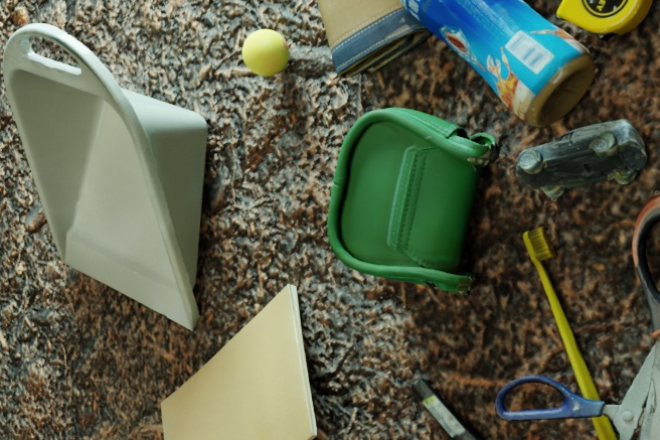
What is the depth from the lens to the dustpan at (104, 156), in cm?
86.6
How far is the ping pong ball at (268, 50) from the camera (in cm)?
79.8
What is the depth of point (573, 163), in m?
0.62
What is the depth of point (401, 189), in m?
0.66
